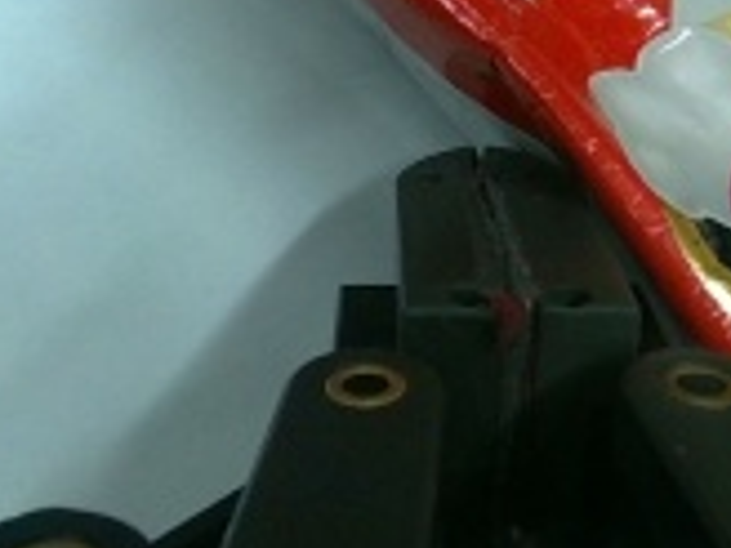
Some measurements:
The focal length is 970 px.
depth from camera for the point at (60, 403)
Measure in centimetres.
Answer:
11.2 centimetres.
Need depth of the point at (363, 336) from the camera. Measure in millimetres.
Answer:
86 millimetres.
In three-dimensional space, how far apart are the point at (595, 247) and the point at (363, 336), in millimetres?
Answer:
22 millimetres.
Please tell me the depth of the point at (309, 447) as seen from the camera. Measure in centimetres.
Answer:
6.6 centimetres.
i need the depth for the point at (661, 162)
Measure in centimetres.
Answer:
8.3 centimetres.
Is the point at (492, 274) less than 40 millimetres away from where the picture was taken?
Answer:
No.
